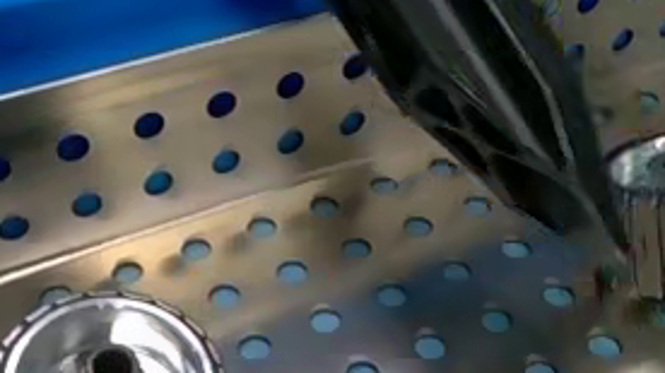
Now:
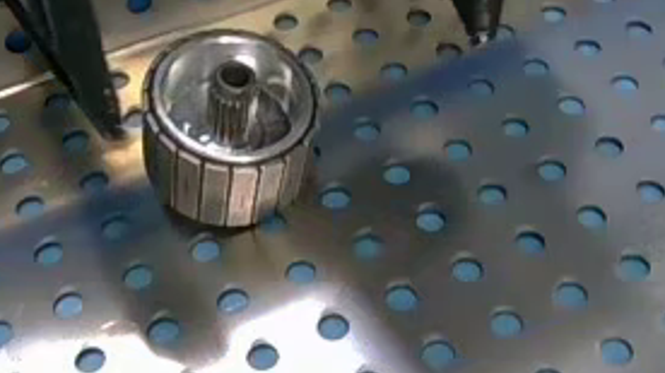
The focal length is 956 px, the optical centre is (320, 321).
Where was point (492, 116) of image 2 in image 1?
out of view
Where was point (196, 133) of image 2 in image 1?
out of view
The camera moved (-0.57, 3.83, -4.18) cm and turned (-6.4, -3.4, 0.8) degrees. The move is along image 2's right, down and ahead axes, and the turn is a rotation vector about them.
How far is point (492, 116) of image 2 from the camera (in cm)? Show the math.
Match in image 1: out of view, so can't triangulate
Depth by eye ≈ 21.6 cm
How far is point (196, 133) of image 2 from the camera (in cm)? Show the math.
Match in image 1: out of view, so can't triangulate
Depth by eye ≈ 18.5 cm
